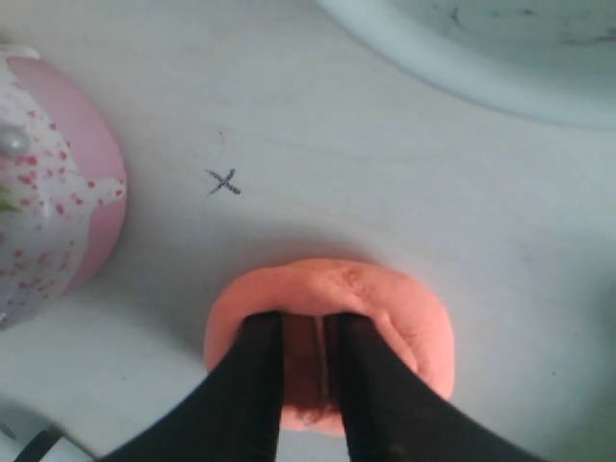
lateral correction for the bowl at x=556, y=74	right
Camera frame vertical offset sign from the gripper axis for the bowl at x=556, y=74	up
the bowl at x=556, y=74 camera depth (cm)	7
